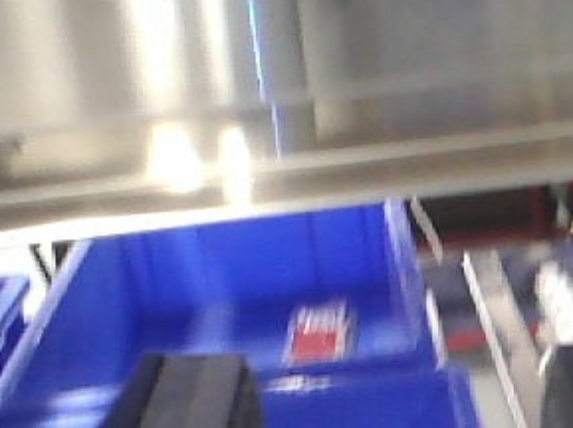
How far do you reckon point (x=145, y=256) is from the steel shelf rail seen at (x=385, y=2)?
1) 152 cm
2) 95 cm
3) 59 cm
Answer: 2
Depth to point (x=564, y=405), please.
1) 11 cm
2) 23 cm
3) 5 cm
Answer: 1
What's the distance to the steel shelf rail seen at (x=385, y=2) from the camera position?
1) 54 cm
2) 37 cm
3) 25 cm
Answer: 3
